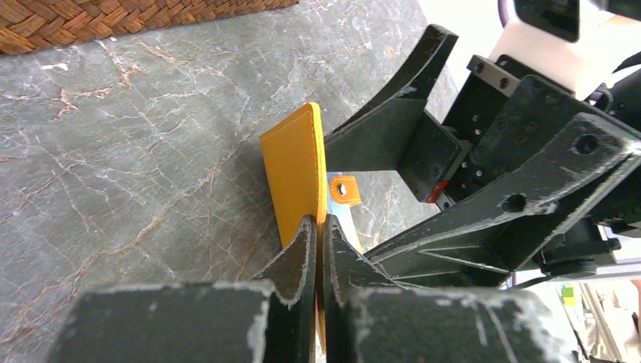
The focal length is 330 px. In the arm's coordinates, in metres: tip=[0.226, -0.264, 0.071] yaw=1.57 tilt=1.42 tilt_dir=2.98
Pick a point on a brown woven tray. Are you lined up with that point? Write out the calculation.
Brown woven tray: pixel (43, 24)
Spot straight below the gripper: (244, 250)
Error right in the image ~ -0.117 m
Error up in the image ~ 0.066 m
Image right, in the arm's axes = (cos(yaw), sin(yaw)) = (cos(1.57), sin(1.57)) = (0.001, 1.000)
Image up, in the arm's axes = (-sin(yaw), cos(yaw)) = (-1.000, 0.001)
Move = error right * image right + error up * image up = -0.117 * (0.001, 1.000) + 0.066 * (-1.000, 0.001) = (-0.066, -0.117) m
Goal = tip + move = (0.226, -0.264) + (-0.066, -0.117) = (0.160, -0.381) m
Length of the move = sqrt((-0.066)**2 + (-0.117)**2) = 0.134 m
Lined up (within 0.02 m)? 0.134 >= 0.02, so no
